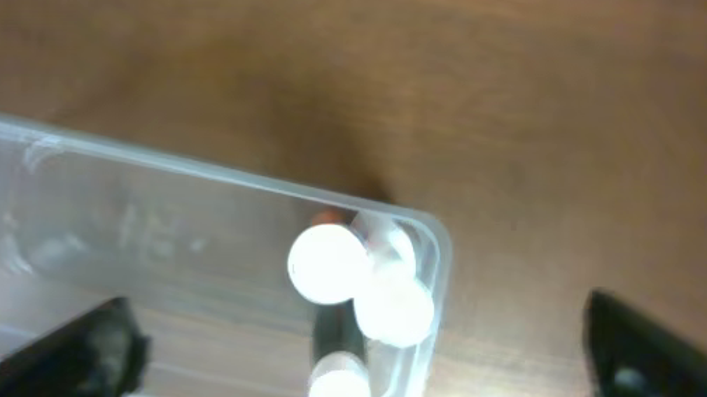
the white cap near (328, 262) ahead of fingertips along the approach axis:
92 mm
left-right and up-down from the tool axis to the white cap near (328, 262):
left: 6 mm; down: 55 mm
